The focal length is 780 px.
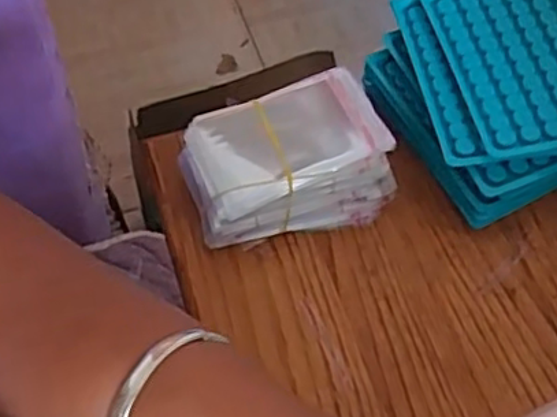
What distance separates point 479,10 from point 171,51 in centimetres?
80.6

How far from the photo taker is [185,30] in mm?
1234

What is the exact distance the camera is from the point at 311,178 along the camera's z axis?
0.439 meters

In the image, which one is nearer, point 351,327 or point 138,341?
point 138,341

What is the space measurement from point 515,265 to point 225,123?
0.192 m

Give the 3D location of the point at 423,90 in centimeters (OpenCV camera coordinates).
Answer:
(8.8, -7.2, 47.2)

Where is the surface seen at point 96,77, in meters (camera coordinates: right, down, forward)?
(-0.283, -0.204, 1.210)

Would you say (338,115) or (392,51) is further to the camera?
(392,51)

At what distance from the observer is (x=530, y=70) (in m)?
0.473

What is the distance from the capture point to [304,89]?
462mm

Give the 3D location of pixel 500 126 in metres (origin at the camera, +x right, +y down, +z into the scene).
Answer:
(0.130, -0.048, 0.457)

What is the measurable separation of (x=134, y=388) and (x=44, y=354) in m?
0.034

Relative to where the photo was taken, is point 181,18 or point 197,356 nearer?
point 197,356

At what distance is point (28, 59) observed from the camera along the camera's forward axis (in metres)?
0.470

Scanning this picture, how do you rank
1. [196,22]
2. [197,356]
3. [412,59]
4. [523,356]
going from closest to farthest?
1. [197,356]
2. [523,356]
3. [412,59]
4. [196,22]

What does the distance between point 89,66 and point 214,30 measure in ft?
0.665

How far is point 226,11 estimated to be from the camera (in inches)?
49.29

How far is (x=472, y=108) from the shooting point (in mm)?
463

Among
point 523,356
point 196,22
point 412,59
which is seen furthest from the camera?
point 196,22

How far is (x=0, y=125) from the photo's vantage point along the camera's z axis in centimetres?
48.7

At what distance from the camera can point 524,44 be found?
0.482 metres

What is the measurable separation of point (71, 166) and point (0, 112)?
10.0cm

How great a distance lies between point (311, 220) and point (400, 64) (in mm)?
121
